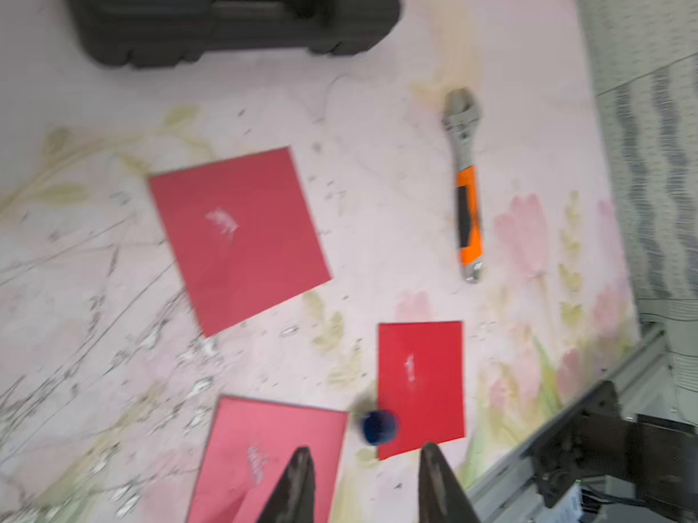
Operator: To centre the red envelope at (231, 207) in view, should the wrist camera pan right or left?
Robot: left
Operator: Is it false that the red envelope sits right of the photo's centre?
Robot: yes
